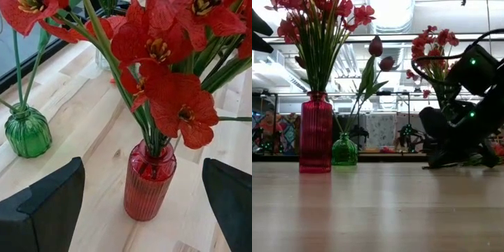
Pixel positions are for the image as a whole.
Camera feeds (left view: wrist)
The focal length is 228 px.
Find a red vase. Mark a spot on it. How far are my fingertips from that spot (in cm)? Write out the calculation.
Where the fingertips would meet: at (145, 167), depth ~ 11.0 cm
Red vase: at (150, 183), depth ~ 23.5 cm
Forward = object depth - fingertip depth = 23.5 - 11.0 = 12.5 cm
Right of the fingertips ~ 1.6 cm
Down from the fingertips ~ 3.9 cm
Total distance = sqrt(forward**2 + right**2 + down**2) = sqrt(12.5**2 + 1.6**2 + 3.9**2) = 13.2 cm
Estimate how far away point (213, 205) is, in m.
0.096
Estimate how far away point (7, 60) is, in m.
1.987
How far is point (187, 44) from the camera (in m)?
0.090
